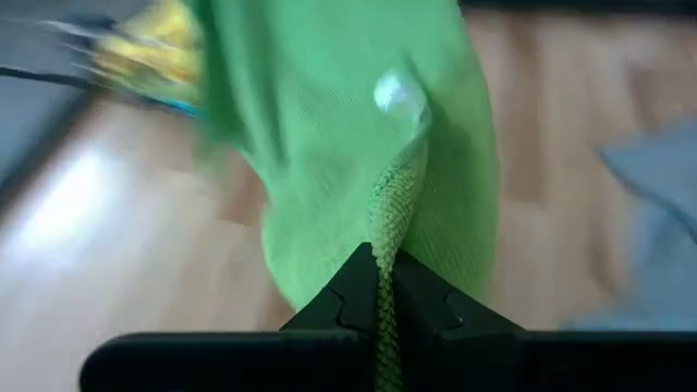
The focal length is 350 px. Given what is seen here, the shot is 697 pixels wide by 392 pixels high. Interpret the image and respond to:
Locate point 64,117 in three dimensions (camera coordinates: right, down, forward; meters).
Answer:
(-0.365, -0.104, 0.444)

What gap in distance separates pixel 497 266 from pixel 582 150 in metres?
0.16

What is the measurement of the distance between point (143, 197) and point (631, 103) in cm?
52.3

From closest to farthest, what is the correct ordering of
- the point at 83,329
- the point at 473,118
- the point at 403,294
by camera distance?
the point at 403,294 → the point at 473,118 → the point at 83,329

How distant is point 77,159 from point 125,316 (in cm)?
21.8

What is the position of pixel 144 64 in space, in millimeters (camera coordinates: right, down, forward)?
(-234, -152, 395)

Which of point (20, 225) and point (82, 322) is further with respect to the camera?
point (20, 225)

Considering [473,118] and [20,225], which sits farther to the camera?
[20,225]

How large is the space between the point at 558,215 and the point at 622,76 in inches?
8.15

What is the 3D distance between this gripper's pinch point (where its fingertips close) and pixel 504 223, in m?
0.24

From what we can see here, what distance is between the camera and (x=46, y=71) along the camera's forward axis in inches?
19.37

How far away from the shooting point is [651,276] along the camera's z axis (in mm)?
274

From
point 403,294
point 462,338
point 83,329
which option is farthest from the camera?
point 83,329

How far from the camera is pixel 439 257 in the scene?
12.2cm

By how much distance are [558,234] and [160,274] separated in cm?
35.4

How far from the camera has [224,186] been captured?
364 millimetres

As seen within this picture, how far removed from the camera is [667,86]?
14.73 inches

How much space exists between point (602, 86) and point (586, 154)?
4.05 inches

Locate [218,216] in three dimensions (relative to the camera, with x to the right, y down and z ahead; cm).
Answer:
(-13.1, 1.7, 34.6)

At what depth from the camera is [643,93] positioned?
1.224 feet

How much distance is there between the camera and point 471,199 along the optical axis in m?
0.14

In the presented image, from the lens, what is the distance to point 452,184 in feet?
0.45

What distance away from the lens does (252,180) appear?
0.36m

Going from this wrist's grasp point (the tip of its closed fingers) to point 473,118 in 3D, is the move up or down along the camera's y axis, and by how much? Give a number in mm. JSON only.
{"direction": "up", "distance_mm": 53}

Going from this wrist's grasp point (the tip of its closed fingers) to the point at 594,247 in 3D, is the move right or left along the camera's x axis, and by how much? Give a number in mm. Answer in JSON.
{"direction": "right", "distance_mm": 193}

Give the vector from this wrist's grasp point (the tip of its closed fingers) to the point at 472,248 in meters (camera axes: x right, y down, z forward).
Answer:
(0.034, -0.001, 0.018)

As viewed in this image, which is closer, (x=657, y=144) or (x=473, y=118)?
(x=473, y=118)
